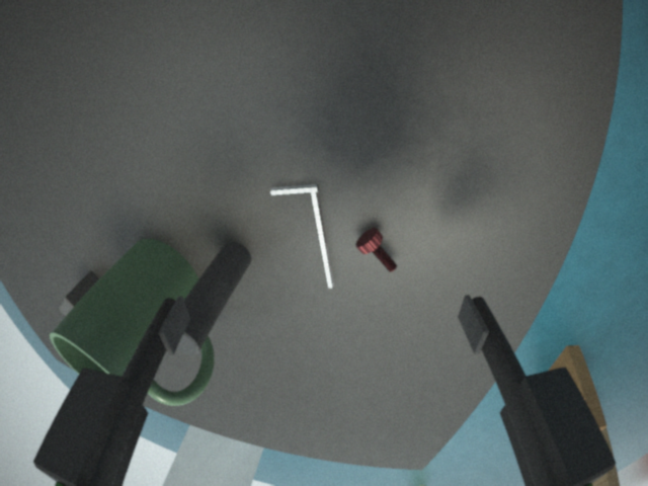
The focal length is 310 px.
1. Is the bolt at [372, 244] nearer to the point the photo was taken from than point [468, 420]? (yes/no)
Yes
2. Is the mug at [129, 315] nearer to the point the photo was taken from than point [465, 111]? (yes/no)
No
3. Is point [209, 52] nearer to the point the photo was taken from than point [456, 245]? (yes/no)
Yes
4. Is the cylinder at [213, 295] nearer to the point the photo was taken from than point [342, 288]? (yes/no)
Yes
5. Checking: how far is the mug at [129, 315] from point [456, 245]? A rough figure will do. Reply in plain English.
About 189 millimeters apart.
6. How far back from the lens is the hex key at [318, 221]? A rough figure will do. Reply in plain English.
I'd estimate 163 millimeters.
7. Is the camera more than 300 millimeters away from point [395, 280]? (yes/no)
No
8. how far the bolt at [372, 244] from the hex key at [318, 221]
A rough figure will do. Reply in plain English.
31 millimeters or so.
